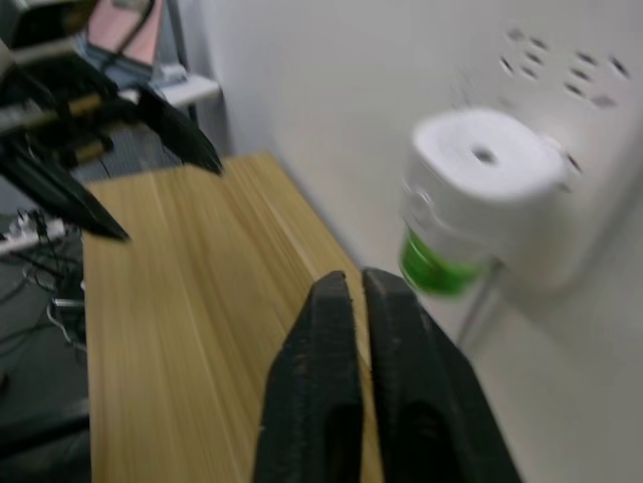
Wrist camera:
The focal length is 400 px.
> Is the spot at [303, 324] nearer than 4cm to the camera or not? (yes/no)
No
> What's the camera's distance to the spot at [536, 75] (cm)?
Roughly 19.6cm.
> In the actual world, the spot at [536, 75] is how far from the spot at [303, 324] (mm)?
Around 192mm, point to point.
